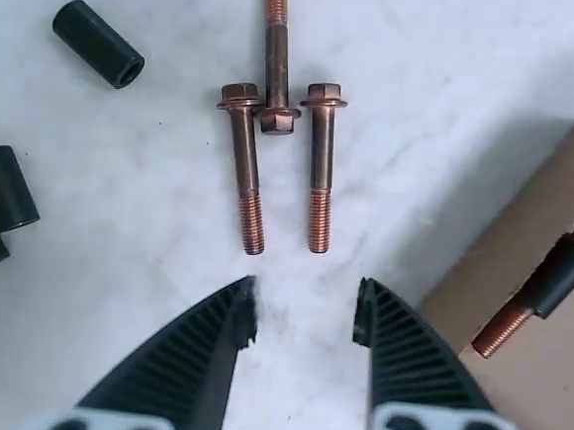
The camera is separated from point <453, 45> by 20.8 centimeters.
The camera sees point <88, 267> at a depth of 20.4 centimeters.
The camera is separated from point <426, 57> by 20.7 centimeters.
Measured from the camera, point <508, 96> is 21.2 centimeters away.
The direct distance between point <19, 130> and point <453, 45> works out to 19.9 centimeters.
